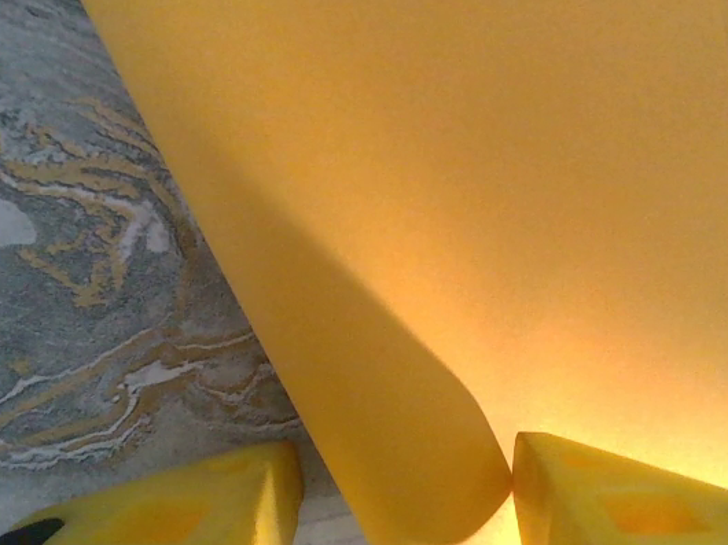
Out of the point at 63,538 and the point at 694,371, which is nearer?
the point at 63,538

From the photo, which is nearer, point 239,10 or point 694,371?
point 239,10

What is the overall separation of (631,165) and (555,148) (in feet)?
0.048

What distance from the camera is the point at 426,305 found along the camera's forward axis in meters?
0.088

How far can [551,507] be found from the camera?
0.234 feet

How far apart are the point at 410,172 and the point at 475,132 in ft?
0.041

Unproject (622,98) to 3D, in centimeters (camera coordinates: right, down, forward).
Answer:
(4.3, -2.9, 8.6)

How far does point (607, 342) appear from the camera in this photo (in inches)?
3.79

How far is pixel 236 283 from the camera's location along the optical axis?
8.4cm

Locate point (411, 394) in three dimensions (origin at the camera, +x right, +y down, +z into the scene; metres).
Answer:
(0.008, 0.020, 0.090)

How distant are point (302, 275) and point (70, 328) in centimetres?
3.5

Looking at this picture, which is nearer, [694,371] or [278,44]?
[278,44]

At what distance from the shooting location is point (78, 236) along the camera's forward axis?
0.080 metres

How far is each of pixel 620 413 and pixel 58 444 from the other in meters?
0.098

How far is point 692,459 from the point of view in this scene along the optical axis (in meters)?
0.106

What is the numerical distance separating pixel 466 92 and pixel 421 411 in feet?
0.172

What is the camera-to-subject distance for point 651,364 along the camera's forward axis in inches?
3.91

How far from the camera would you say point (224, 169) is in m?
0.079

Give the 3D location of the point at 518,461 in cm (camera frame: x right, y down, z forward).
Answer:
(2.6, 3.1, 8.8)

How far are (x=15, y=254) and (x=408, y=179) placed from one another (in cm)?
5.8

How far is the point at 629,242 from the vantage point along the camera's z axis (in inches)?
3.65
